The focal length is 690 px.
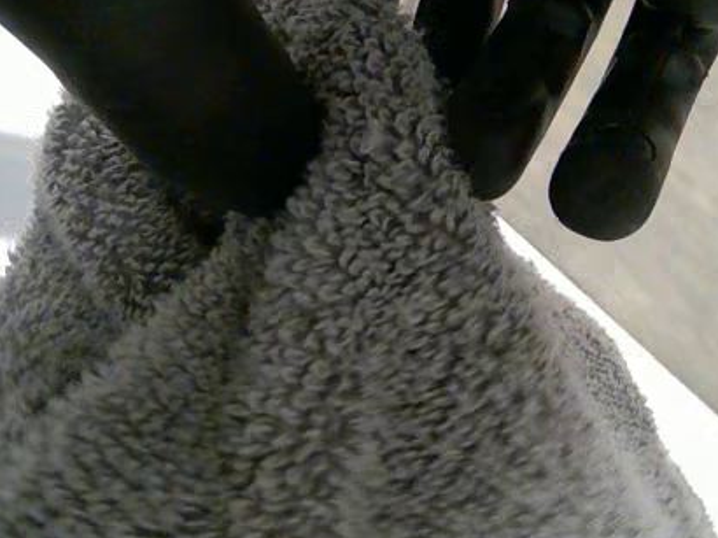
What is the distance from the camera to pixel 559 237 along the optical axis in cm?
68.6

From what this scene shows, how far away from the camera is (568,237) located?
0.680 meters

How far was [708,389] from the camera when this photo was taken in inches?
22.97

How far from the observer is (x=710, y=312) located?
22.99 inches

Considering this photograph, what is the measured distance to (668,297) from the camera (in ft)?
1.998

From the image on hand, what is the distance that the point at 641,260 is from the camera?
0.626m

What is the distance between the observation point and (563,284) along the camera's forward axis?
655 mm

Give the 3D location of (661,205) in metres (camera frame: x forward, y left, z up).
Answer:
(0.616, -0.276, 0.057)

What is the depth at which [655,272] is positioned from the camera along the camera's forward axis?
617 millimetres

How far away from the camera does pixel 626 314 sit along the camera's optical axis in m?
0.635
